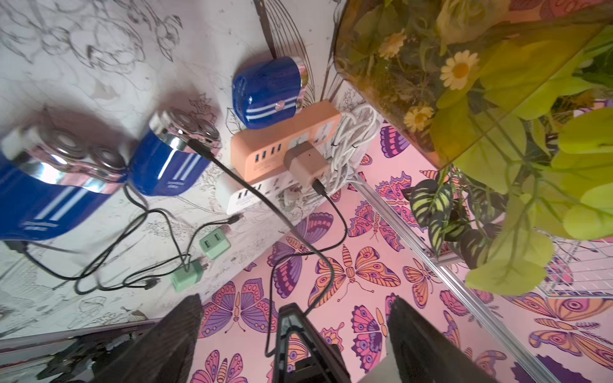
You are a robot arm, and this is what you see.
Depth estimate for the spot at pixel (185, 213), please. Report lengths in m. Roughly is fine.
0.27 m

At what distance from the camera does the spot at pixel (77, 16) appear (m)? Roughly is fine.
0.10 m

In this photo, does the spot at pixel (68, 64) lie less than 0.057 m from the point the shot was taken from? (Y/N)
N

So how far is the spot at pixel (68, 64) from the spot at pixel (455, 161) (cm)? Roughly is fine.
29 cm

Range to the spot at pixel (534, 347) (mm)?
638 mm

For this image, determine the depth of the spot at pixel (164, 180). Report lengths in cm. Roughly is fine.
17 cm

